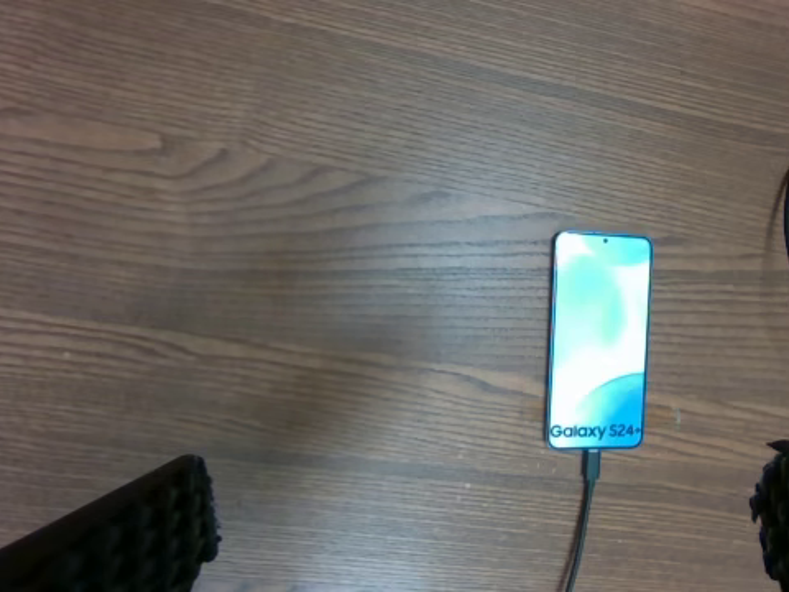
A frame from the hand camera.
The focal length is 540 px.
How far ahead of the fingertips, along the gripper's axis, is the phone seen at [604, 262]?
0.287 metres
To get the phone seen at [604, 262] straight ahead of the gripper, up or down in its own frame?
Down
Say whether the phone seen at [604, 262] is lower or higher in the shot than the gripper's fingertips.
Higher
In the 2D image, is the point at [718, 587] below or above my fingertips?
Below
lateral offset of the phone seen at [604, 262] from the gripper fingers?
Right 0.096 metres
